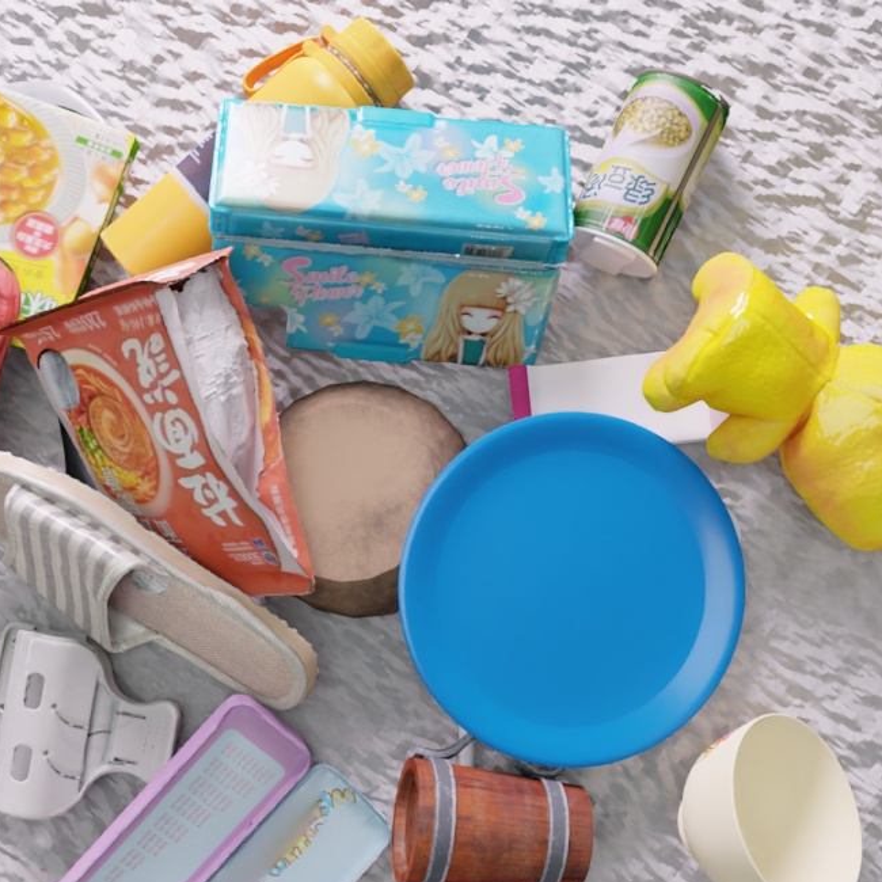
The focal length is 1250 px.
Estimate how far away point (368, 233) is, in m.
0.753
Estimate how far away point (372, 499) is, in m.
0.793
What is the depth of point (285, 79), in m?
0.817
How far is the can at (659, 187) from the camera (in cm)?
81.7
